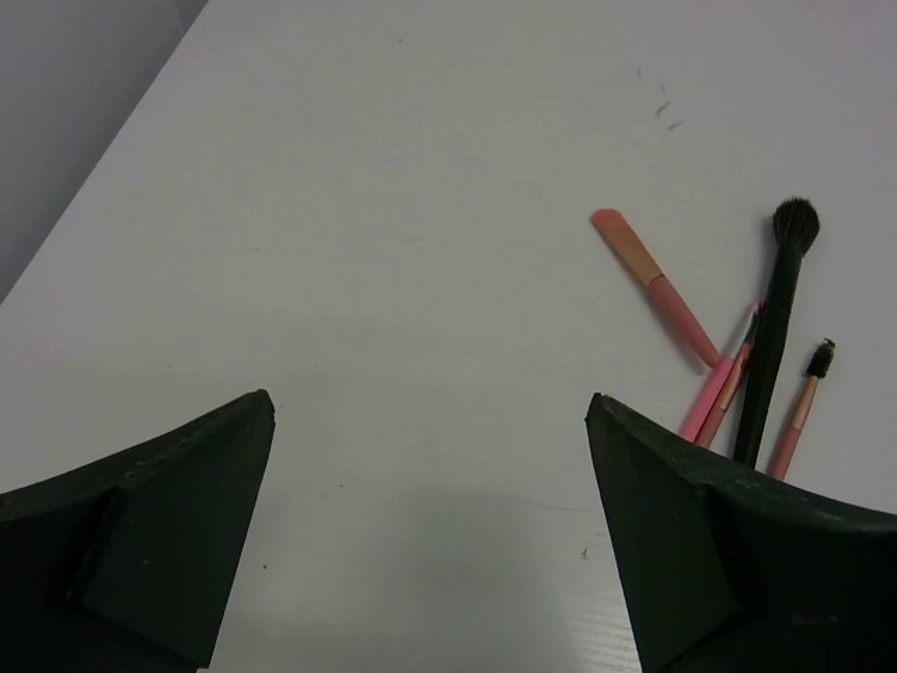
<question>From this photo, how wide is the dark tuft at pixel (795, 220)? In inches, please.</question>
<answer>0.9 inches.</answer>
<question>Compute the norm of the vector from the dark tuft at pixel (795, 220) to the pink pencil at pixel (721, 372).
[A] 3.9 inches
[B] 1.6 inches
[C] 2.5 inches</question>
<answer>[A] 3.9 inches</answer>
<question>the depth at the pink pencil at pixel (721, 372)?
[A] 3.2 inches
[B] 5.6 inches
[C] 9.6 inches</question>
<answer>[C] 9.6 inches</answer>
